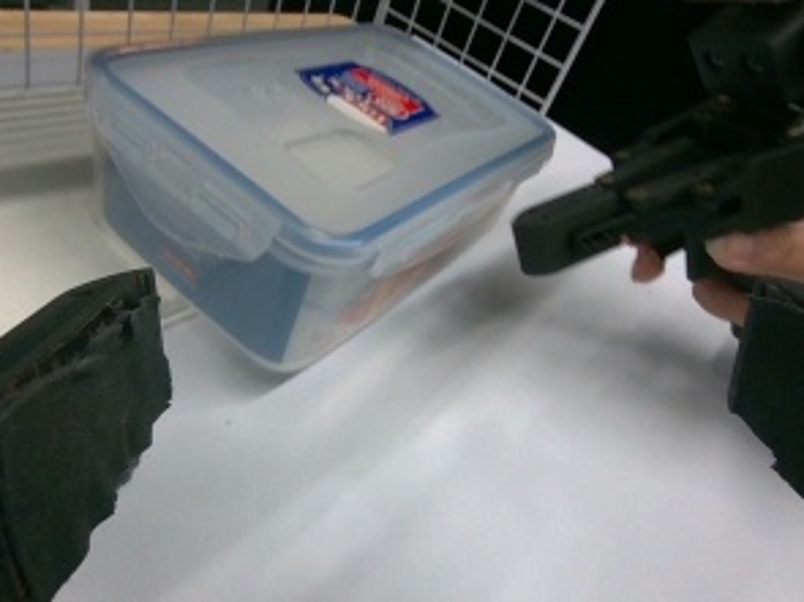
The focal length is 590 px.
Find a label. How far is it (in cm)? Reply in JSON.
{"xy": [358, 91], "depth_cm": 25.3}
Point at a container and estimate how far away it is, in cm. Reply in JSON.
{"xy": [314, 159], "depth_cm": 20.4}
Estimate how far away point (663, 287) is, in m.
0.393
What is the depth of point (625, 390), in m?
0.296
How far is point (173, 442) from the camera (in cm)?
19.4
